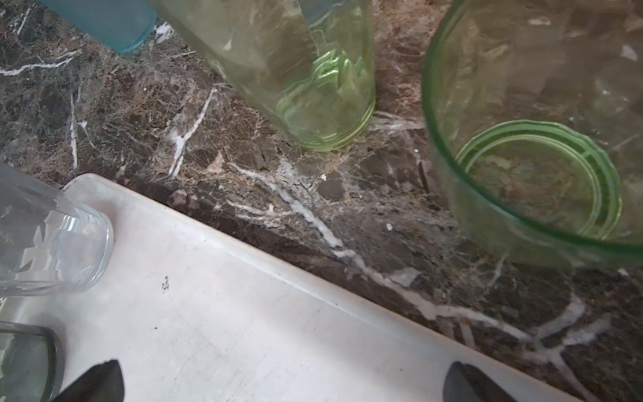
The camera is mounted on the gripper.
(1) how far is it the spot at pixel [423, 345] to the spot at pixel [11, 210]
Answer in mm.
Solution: 223 millimetres.
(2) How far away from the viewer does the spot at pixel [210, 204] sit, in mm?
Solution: 218 millimetres.
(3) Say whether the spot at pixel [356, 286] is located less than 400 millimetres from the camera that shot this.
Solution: Yes.
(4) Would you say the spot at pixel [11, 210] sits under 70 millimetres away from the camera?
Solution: No.
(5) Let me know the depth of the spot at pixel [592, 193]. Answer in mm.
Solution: 160 millimetres.
